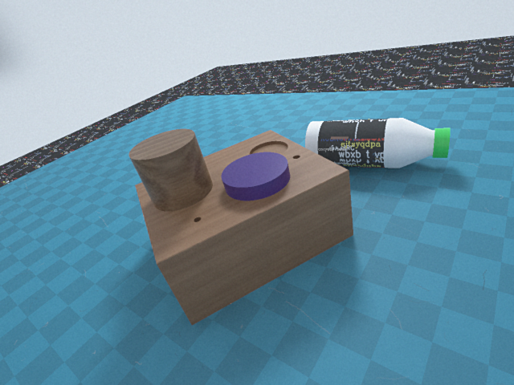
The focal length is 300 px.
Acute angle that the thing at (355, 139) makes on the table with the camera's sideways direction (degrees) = 26 degrees
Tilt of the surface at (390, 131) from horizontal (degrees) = 35 degrees
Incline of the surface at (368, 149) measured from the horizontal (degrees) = 77 degrees
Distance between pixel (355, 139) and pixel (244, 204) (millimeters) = 165mm
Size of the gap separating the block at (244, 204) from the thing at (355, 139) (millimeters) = 32mm
